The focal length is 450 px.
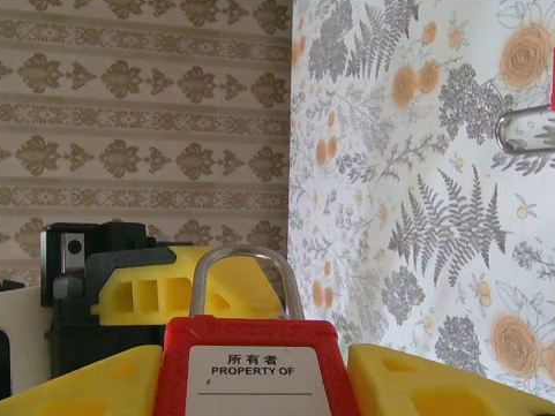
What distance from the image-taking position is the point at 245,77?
2.760 feet

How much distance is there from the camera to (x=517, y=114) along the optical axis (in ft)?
1.003

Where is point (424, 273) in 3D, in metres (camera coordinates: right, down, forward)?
(0.131, 0.059, 0.414)

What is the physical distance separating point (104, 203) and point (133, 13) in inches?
13.51

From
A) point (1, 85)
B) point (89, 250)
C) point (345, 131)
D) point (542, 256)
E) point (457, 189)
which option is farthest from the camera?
point (1, 85)

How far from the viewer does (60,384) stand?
73 mm

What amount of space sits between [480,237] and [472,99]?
107 mm

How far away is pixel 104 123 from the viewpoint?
30.51 inches

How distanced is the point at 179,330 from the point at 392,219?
40.0 cm

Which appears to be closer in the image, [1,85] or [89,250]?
[89,250]

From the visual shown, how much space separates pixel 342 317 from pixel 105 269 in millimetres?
457

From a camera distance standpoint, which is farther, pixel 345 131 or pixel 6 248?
pixel 6 248

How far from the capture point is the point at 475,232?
13.76 inches

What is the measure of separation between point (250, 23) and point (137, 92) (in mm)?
250

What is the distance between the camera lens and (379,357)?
8.4 centimetres

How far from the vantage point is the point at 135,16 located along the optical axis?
77.9cm

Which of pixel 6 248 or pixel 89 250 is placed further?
pixel 6 248

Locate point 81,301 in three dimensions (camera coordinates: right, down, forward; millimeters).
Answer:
(-73, 35, 163)

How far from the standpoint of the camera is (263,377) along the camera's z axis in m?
0.082

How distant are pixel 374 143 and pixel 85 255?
0.378 m

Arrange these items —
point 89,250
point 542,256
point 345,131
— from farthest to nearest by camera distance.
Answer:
point 345,131
point 542,256
point 89,250

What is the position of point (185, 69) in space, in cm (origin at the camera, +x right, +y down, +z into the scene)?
(-16.9, -25.3, 80.9)

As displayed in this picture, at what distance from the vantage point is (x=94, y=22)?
0.760 m
